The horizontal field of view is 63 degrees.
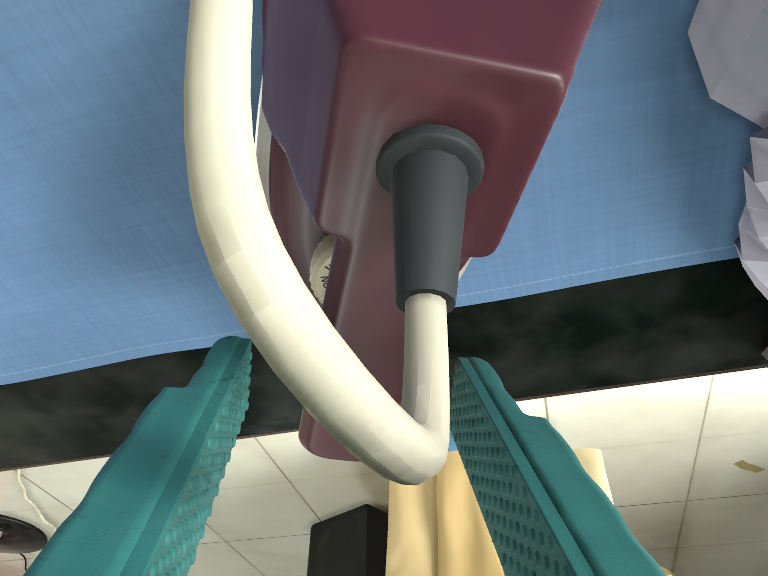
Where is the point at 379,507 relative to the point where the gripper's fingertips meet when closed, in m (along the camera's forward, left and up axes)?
(1.871, 0.004, -0.696)

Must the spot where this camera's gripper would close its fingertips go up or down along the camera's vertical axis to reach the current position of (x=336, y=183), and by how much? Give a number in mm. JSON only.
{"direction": "up", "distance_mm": 56}

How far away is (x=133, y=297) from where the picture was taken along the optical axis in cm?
33.9

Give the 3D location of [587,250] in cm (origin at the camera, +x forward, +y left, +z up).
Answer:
(30.8, -10.0, 1.8)

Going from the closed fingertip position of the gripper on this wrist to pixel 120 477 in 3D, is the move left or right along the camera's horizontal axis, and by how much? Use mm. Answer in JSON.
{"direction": "left", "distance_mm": 37}

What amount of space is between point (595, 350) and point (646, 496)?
6.140 ft

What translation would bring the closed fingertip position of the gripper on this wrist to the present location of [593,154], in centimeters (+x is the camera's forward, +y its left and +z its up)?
(6.2, -10.0, 8.8)

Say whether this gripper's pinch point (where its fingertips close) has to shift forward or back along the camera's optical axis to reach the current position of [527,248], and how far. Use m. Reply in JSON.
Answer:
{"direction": "forward", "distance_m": 0.102}

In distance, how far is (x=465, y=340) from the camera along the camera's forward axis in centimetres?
36.4

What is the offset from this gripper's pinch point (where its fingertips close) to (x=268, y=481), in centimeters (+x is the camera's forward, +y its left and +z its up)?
(174.6, 34.9, -57.1)

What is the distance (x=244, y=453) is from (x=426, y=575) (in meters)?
0.662

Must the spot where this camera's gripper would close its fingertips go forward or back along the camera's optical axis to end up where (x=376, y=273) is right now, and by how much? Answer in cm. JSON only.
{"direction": "back", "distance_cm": 3.6}

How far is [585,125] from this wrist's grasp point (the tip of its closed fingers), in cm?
14.4

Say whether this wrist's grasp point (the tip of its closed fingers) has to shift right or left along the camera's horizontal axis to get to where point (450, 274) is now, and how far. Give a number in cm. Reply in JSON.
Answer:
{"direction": "right", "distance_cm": 2.4}

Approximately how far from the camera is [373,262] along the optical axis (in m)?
0.167

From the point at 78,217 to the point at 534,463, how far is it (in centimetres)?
25.1

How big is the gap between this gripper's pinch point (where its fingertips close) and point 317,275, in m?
0.043

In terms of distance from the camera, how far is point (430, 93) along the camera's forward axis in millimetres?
131

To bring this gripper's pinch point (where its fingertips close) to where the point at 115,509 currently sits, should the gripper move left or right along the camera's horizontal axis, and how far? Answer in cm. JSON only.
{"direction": "left", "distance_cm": 3.4}

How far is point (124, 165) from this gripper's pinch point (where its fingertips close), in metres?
0.151
